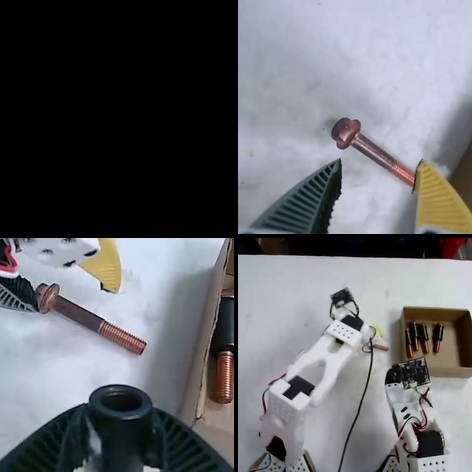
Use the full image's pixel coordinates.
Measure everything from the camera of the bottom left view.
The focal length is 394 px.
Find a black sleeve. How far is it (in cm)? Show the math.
Pixel: (118, 447)
Endpoints: (88, 441), (146, 454)
Apparent size = √((146 − 88)² + (454 − 441)²) = 59 px
Physical size ≈ 1.9 cm
Distance = focal length × physical size ÷ apparent size = 394 × 1.9 ÷ 59 = 12.7 cm
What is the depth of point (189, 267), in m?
0.284
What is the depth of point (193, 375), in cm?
21.4
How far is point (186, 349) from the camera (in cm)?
24.6
